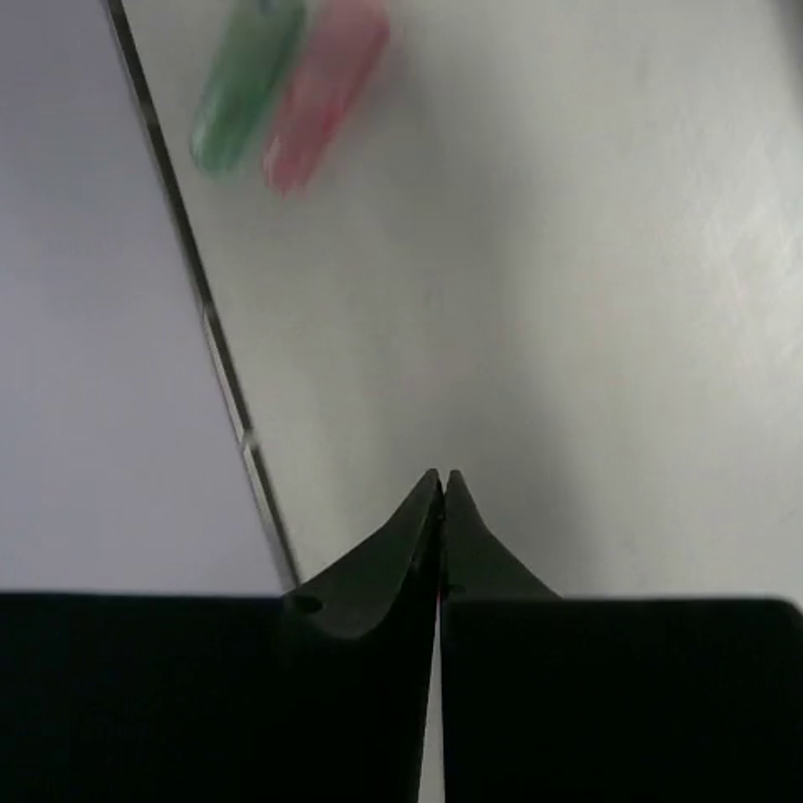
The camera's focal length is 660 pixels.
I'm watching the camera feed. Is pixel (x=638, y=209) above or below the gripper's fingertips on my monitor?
above
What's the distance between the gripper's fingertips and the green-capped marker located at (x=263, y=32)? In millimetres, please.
225
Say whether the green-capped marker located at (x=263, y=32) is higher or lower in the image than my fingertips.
higher
